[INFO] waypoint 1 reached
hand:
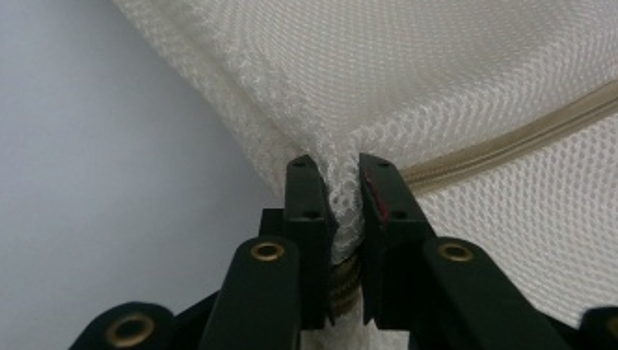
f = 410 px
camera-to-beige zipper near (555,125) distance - 7 in
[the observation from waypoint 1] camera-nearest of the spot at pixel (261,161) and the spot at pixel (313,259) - the spot at pixel (313,259)
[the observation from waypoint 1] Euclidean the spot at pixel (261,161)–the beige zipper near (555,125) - 5 in
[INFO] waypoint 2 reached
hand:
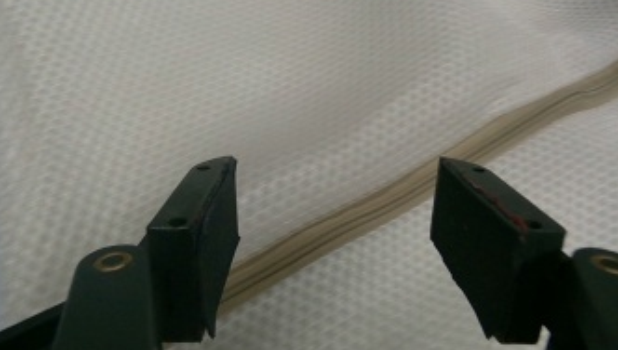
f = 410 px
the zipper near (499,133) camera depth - 7 in
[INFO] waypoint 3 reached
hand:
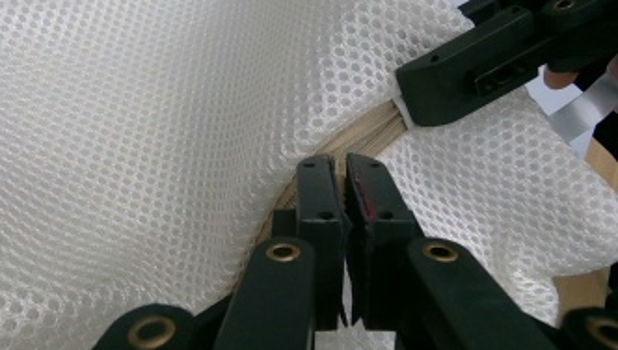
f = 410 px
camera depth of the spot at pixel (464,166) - 6 in
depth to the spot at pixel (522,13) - 5 in
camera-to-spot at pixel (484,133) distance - 6 in
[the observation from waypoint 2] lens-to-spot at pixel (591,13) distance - 8 in
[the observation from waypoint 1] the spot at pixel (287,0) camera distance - 7 in
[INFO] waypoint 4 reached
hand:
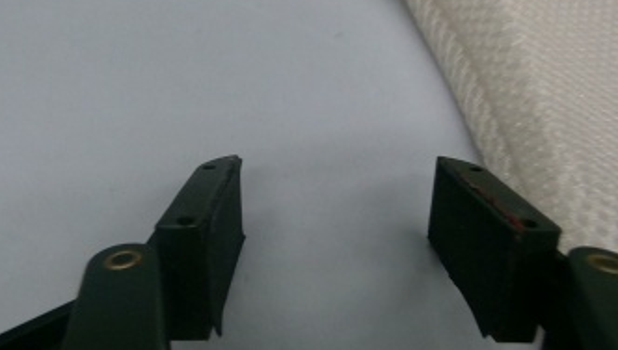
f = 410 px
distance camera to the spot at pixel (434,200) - 4 in
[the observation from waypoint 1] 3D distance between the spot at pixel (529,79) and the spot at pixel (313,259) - 5 in
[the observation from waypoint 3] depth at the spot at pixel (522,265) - 6 in
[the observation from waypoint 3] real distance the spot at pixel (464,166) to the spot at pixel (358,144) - 2 in
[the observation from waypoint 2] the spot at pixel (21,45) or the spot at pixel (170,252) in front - the spot at pixel (170,252)
